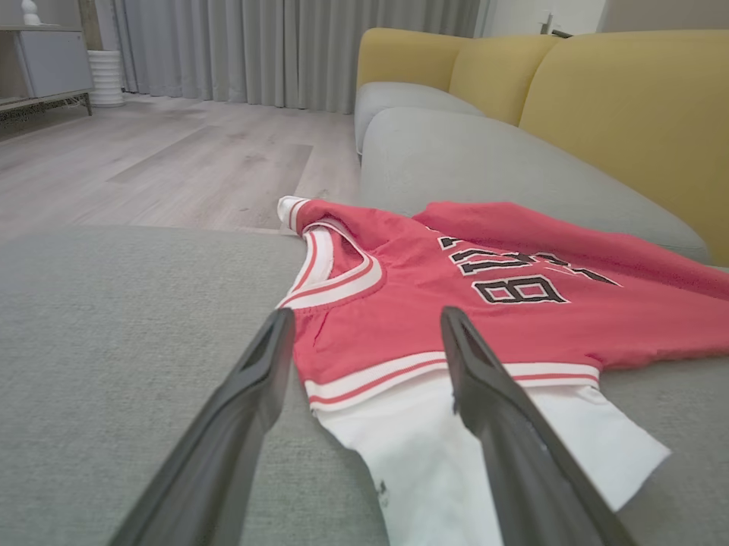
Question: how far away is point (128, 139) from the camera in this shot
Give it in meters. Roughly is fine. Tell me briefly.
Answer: Estimated at 2.0 m.

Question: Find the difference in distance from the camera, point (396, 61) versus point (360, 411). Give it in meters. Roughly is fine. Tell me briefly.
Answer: That's about 2.3 m.

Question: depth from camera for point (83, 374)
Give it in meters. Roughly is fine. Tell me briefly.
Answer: I'd estimate 0.2 m.

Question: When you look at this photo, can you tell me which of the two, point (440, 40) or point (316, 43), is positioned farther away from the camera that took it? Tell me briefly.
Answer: Point (316, 43) is further.

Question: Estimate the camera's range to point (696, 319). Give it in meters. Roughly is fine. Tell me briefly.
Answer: 0.3 m, roughly.

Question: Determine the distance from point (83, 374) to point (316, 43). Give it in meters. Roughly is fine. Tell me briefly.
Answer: approx 3.5 m

